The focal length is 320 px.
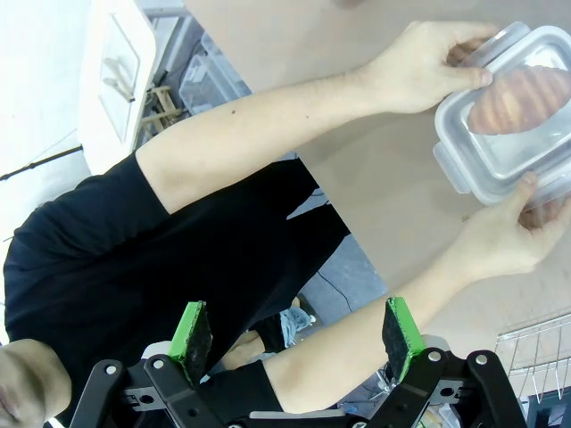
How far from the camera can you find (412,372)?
82mm

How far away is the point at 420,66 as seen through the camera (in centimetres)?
25.9

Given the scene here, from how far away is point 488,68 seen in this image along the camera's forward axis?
0.257 meters

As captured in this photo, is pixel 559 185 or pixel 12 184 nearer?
pixel 559 185

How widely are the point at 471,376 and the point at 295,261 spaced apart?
55.7cm

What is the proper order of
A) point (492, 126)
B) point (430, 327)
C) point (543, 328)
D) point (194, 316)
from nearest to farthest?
point (194, 316), point (492, 126), point (543, 328), point (430, 327)

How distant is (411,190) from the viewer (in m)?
0.429

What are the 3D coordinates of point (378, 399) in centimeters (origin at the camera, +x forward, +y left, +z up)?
(180.0, -60.4, -118.0)

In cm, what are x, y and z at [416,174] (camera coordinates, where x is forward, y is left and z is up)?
(41.5, -17.9, 5.8)

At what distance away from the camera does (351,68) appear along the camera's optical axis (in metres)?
0.412

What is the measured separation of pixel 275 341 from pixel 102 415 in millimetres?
1975

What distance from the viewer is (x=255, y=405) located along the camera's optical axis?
0.336 meters

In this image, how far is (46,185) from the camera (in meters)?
2.072

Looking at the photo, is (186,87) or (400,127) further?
(186,87)

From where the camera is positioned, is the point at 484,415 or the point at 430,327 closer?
the point at 484,415

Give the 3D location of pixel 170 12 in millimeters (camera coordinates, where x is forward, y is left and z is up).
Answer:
(887, 385, 685)

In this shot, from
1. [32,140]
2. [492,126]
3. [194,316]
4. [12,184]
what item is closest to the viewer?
[194,316]

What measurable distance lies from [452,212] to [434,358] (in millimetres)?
362

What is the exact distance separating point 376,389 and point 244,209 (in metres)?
2.010

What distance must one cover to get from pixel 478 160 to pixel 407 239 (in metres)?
0.168

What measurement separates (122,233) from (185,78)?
1854mm

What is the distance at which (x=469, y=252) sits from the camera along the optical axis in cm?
26.9

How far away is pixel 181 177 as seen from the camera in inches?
13.08
